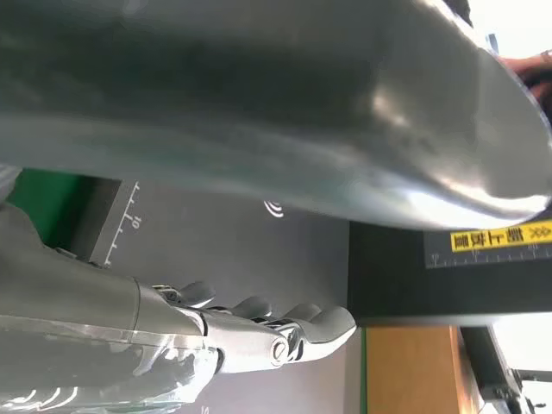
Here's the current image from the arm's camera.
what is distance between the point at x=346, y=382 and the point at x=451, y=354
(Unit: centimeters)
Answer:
Straight line: 15.9 cm.
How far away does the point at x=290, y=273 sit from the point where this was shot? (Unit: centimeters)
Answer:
Looks like 34.6 cm.
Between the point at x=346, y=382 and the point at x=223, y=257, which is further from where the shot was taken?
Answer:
Looks like the point at x=346, y=382.
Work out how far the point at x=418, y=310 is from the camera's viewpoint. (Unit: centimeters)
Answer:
Maybe 39.8 cm.
